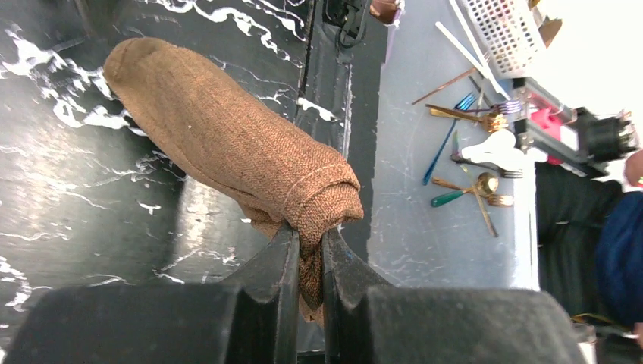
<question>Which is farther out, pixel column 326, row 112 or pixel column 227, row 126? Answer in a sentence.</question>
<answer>I think pixel column 326, row 112.</answer>
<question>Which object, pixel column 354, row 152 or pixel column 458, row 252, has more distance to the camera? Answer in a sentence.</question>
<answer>It's pixel column 458, row 252.</answer>
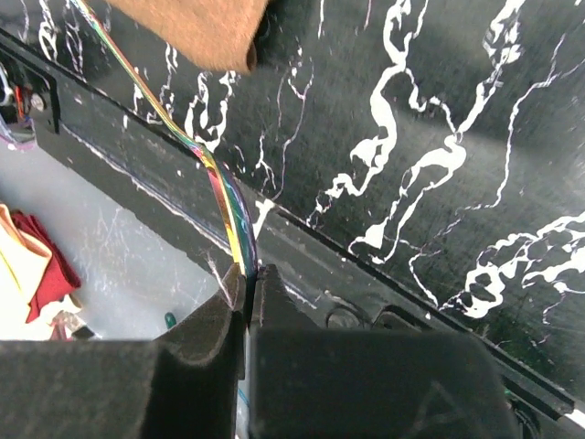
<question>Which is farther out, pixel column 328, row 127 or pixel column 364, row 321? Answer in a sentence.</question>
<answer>I think pixel column 364, row 321.</answer>
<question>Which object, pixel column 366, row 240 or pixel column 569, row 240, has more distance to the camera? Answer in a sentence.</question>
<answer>It's pixel column 366, row 240.</answer>
